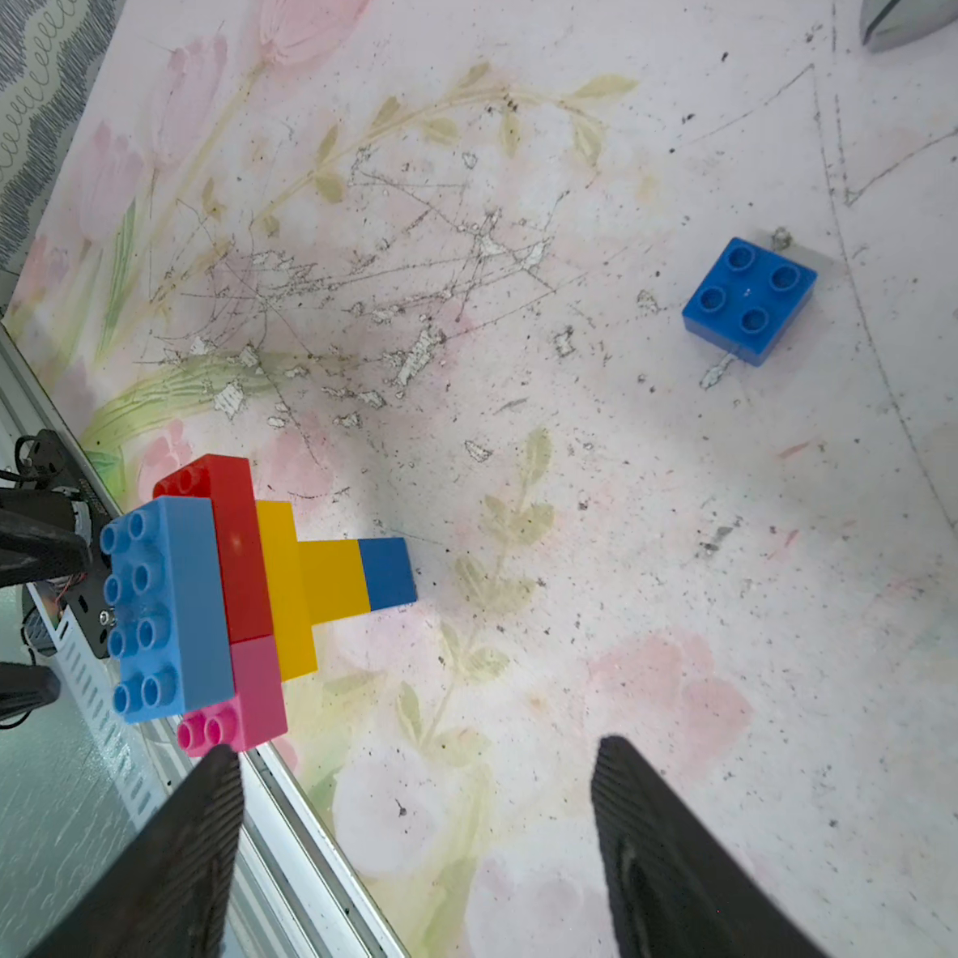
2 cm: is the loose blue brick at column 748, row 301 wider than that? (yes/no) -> Yes
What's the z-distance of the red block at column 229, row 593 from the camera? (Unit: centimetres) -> About 17.9 cm from the camera.
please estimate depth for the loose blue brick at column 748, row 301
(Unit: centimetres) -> 20.0 cm, roughly.
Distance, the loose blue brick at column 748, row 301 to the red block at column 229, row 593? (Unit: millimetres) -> I'd say 208 mm.
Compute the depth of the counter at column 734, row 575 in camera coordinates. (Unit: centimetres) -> The depth is 21.0 cm.
